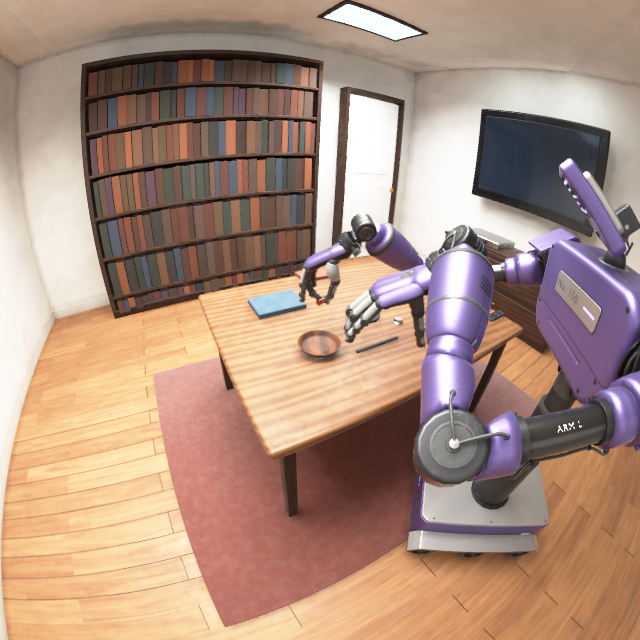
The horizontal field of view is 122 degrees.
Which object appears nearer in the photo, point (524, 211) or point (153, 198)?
point (153, 198)

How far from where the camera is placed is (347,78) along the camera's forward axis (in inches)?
119.18

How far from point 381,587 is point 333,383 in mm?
989

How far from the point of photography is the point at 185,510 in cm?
120.3

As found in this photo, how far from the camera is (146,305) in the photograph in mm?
2812

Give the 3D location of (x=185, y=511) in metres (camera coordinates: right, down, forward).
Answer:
(-0.677, 0.964, 1.199)

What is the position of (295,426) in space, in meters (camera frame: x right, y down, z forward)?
(-0.078, 0.339, 0.916)

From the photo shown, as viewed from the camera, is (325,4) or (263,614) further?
(325,4)

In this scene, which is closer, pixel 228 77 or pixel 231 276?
pixel 228 77

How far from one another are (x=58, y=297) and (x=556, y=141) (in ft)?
18.70

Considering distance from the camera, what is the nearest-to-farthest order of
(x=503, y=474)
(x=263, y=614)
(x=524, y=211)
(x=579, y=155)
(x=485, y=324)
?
1. (x=503, y=474)
2. (x=485, y=324)
3. (x=263, y=614)
4. (x=579, y=155)
5. (x=524, y=211)

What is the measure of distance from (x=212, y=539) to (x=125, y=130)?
3251 millimetres

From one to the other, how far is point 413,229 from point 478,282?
4371mm

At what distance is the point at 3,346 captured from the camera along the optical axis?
4.720 ft

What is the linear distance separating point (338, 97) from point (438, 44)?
1466mm

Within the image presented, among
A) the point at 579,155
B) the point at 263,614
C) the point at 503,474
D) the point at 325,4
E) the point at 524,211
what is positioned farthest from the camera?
the point at 524,211

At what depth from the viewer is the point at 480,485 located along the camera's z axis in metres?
1.06

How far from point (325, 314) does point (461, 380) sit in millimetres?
1107

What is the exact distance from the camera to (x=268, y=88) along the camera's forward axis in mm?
2437

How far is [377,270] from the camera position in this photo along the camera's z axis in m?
2.06

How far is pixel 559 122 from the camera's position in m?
1.88

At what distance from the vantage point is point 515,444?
13.67 inches

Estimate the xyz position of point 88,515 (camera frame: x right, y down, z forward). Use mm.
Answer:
(-1248, 1054, 1036)
